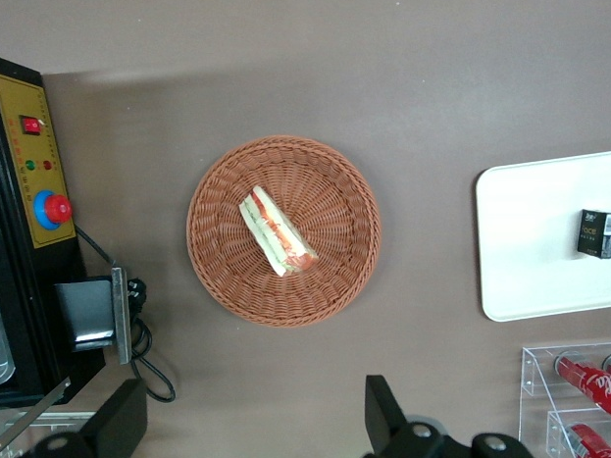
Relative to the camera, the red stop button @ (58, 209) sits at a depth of 56 cm.
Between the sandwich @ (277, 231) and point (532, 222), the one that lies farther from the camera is point (532, 222).
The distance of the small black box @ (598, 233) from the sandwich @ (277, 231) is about 50 cm.
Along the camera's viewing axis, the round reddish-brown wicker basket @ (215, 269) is 61 cm out.
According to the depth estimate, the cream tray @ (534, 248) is 63 cm from the camera.
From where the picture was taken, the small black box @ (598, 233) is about 58 cm away.
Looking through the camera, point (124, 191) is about 62 cm away.
